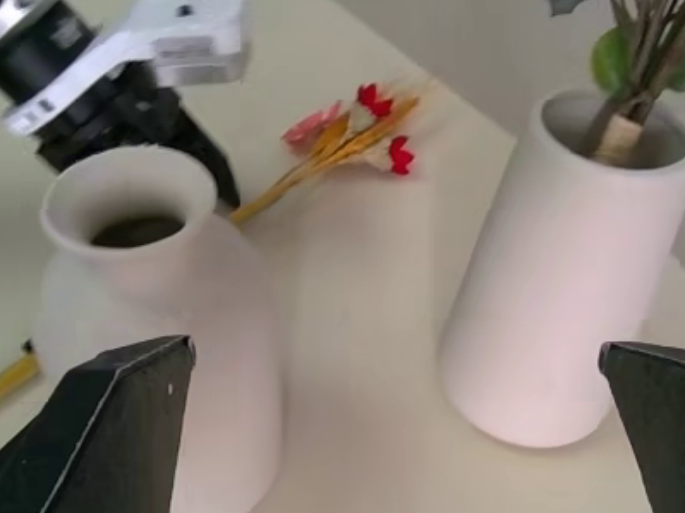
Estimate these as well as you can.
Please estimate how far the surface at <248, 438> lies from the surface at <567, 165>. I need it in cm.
13.7 cm
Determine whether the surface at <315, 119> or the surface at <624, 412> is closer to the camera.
the surface at <624, 412>
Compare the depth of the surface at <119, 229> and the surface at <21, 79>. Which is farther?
the surface at <21, 79>
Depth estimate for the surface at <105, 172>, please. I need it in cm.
19.8 cm
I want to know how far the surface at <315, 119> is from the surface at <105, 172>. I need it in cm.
25.2 cm
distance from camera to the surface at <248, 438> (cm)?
22.9 cm
